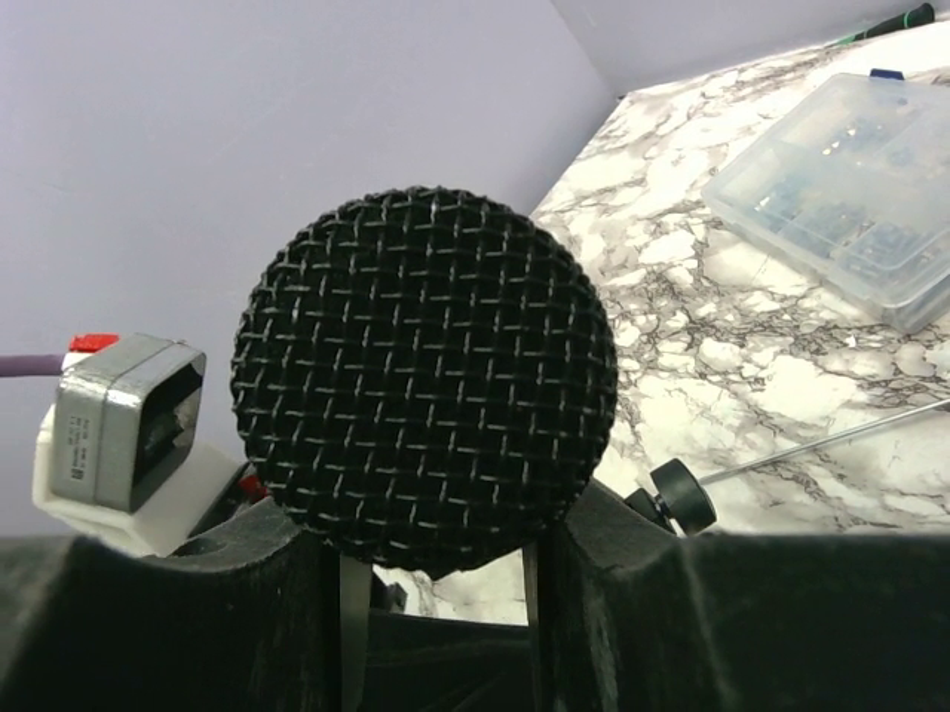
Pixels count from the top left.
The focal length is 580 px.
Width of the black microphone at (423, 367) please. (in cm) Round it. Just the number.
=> 5
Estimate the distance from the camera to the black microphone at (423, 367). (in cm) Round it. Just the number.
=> 8
